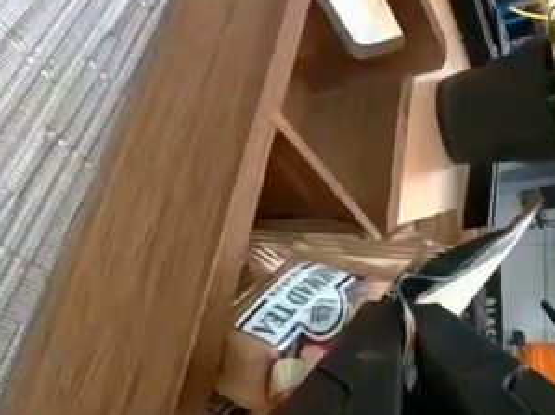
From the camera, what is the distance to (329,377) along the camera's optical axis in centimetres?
7.2

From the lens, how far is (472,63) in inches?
20.47

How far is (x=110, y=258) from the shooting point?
5.23 inches

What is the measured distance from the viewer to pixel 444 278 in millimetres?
107

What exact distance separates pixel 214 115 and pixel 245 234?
0.104ft

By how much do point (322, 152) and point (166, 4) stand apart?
0.068 metres

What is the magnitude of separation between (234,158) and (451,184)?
1.083ft

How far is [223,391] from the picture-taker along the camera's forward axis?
0.361 ft

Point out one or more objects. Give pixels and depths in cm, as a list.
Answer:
- tray (208,154): 13.2 cm

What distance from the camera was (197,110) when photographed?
0.472ft

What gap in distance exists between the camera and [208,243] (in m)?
0.117

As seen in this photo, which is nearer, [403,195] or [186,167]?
[186,167]

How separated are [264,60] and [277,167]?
0.087ft

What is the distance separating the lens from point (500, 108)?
0.379 m

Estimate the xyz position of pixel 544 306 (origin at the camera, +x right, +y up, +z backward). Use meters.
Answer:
(1.728, -0.642, -3.700)

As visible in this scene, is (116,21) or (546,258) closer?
(116,21)

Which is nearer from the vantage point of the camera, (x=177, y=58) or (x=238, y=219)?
(x=238, y=219)

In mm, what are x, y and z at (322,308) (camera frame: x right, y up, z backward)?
(9, -19, -114)
